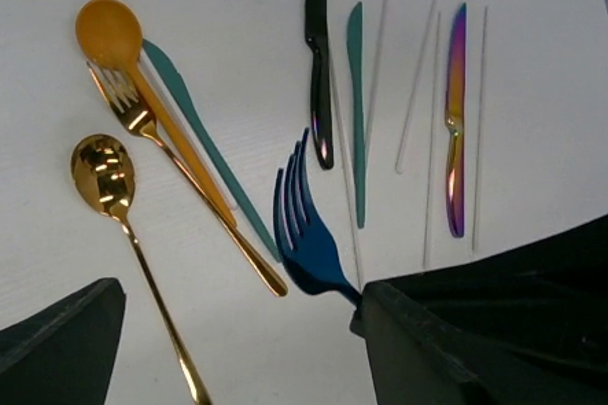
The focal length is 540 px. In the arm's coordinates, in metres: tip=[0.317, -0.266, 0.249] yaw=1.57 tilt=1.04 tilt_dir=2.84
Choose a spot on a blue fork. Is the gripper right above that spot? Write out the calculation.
Blue fork: pixel (309, 250)
Going straight down, the gripper lands at: (103, 283)
Error right in the image ≈ 0.024 m
Error up in the image ≈ 0.012 m
Image right, in the arm's axes = (cos(yaw), sin(yaw)) = (cos(1.57), sin(1.57)) = (0.001, 1.000)
Image up, in the arm's axes = (-sin(yaw), cos(yaw)) = (-1.000, 0.001)
Move = error right · image right + error up · image up = 0.024 · (0.001, 1.000) + 0.012 · (-1.000, 0.001) = (-0.012, 0.024) m
Goal = tip + move = (0.317, -0.266) + (-0.012, 0.024) = (0.305, -0.242) m
Length of the move = √((-0.012)² + 0.024²) = 0.027 m
Lined up (within 0.02 m)? 0.027 ≥ 0.02, so no
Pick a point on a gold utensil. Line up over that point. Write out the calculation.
Gold utensil: pixel (100, 166)
Going straight down, the gripper lands at: (103, 283)
Error right in the image ≈ -0.008 m
Error up in the image ≈ 0.071 m
Image right, in the arm's axes = (cos(yaw), sin(yaw)) = (cos(1.57), sin(1.57)) = (0.001, 1.000)
Image up, in the arm's axes = (-sin(yaw), cos(yaw)) = (-1.000, 0.001)
Move = error right · image right + error up · image up = -0.008 · (0.001, 1.000) + 0.071 · (-1.000, 0.001) = (-0.071, -0.008) m
Goal = tip + move = (0.317, -0.266) + (-0.071, -0.008) = (0.246, -0.274) m
Length of the move = √((-0.071)² + (-0.008)²) = 0.071 m
Lined up to begin with (within 0.02 m)? 0.071 ≥ 0.02, so no
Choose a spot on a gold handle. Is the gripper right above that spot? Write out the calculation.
Gold handle: pixel (195, 383)
Going straight down, the gripper lands at: (103, 283)
Error right in the image ≈ 0.065 m
Error up in the image ≈ -0.071 m
Image right, in the arm's axes = (cos(yaw), sin(yaw)) = (cos(1.57), sin(1.57)) = (0.001, 1.000)
Image up, in the arm's axes = (-sin(yaw), cos(yaw)) = (-1.000, 0.001)
Move = error right · image right + error up · image up = 0.065 · (0.001, 1.000) + (-0.071) · (-1.000, 0.001) = (0.071, 0.065) m
Goal = tip + move = (0.317, -0.266) + (0.071, 0.065) = (0.388, -0.201) m
Length of the move = √(0.071² + 0.065²) = 0.096 m
Lined up (within 0.02 m)? 0.096 ≥ 0.02, so no
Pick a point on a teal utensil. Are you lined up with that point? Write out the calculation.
Teal utensil: pixel (172, 77)
Going straight down, the gripper lands at: (103, 283)
Error right in the image ≈ 0.042 m
Error up in the image ≈ 0.142 m
Image right, in the arm's axes = (cos(yaw), sin(yaw)) = (cos(1.57), sin(1.57)) = (0.001, 1.000)
Image up, in the arm's axes = (-sin(yaw), cos(yaw)) = (-1.000, 0.001)
Move = error right · image right + error up · image up = 0.042 · (0.001, 1.000) + 0.142 · (-1.000, 0.001) = (-0.142, 0.042) m
Goal = tip + move = (0.317, -0.266) + (-0.142, 0.042) = (0.175, -0.224) m
Length of the move = √((-0.142)² + 0.042²) = 0.148 m
Lined up (within 0.02 m)? 0.148 ≥ 0.02, so no
